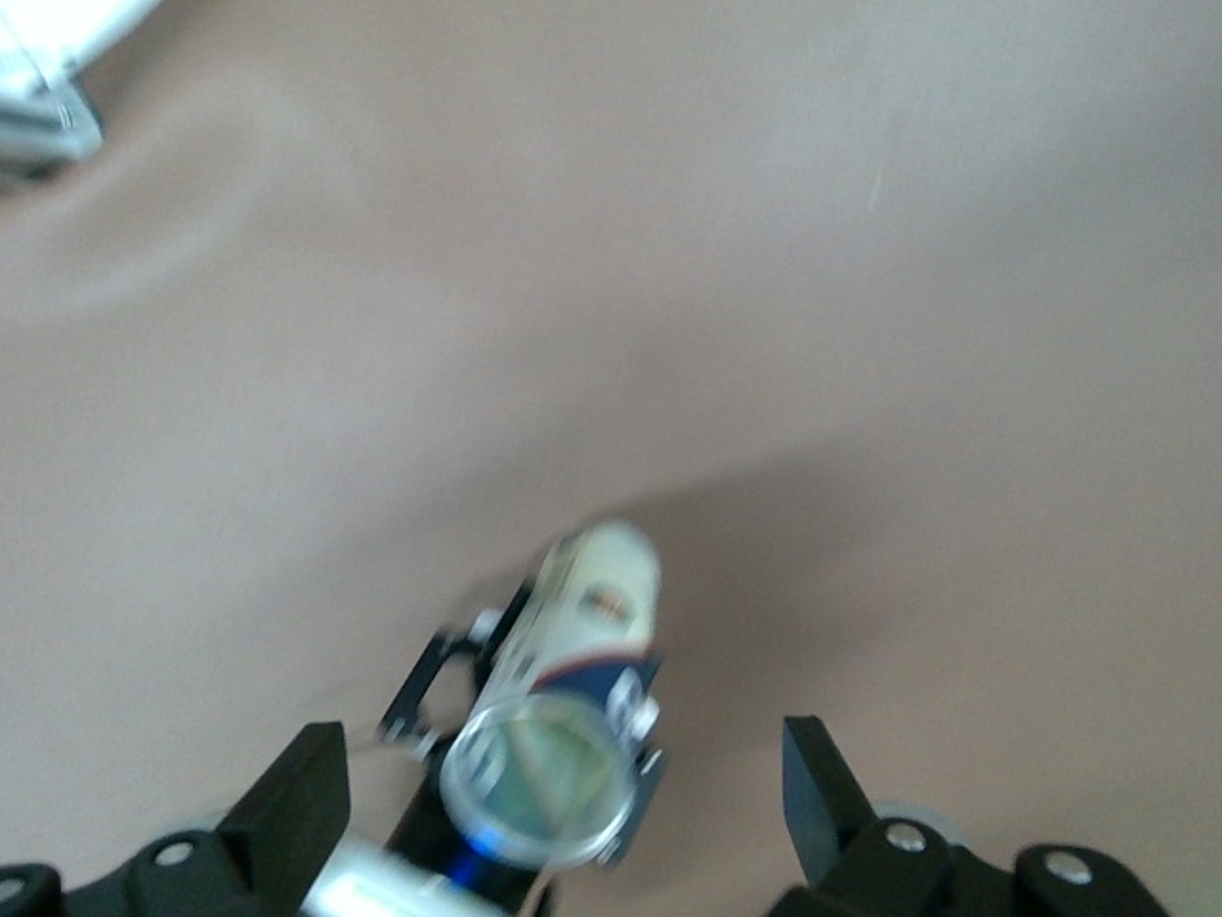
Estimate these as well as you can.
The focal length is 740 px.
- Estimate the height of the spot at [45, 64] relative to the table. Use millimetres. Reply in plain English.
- Its height is 24 mm.
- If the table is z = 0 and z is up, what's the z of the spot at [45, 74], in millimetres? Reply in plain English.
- It's 23 mm up.
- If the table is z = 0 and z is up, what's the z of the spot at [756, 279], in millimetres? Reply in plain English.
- It's 0 mm up.
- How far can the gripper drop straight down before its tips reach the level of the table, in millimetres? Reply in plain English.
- I'd estimate 308 mm.
